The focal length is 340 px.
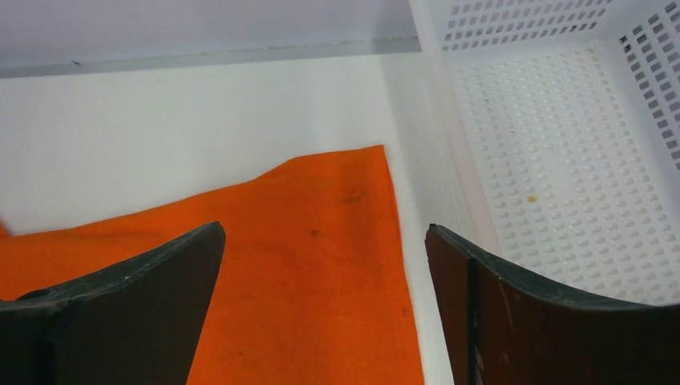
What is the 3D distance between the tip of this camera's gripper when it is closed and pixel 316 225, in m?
0.170

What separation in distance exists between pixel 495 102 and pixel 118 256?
1.287ft

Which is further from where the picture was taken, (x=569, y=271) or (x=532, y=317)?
(x=569, y=271)

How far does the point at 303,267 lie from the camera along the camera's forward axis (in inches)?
12.14

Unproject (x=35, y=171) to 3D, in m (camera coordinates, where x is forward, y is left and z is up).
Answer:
(0.333, 0.295, 0.019)

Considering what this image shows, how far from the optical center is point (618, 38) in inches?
13.89

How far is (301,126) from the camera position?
0.346 metres

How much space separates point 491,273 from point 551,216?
11.06 inches

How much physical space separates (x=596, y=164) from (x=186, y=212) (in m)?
0.396

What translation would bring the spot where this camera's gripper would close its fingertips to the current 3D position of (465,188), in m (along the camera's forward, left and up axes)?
(0.073, -0.089, 0.019)

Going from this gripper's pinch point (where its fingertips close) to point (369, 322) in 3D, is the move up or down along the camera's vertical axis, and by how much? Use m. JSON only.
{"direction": "down", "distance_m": 0.096}

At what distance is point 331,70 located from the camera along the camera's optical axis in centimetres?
36.3

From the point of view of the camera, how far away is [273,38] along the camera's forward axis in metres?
0.358

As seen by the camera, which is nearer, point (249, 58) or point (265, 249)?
point (265, 249)

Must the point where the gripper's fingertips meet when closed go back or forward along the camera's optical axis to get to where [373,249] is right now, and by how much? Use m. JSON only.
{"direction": "forward", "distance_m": 0.163}

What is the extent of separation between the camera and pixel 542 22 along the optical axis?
0.339 metres

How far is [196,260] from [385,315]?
21.6 cm

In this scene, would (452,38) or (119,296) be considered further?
(452,38)

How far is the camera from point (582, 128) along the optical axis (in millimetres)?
341

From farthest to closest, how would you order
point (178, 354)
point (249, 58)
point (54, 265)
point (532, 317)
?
point (249, 58), point (54, 265), point (178, 354), point (532, 317)

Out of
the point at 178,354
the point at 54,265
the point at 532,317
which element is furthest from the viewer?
the point at 54,265

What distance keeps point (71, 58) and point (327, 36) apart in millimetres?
272

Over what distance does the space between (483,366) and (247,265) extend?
0.250 metres

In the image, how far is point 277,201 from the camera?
323 mm

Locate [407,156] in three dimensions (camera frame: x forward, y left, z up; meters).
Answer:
(0.337, -0.070, 0.034)

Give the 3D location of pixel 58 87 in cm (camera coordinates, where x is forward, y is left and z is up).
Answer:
(35.8, 29.3, 10.8)

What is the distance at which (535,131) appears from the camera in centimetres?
34.0
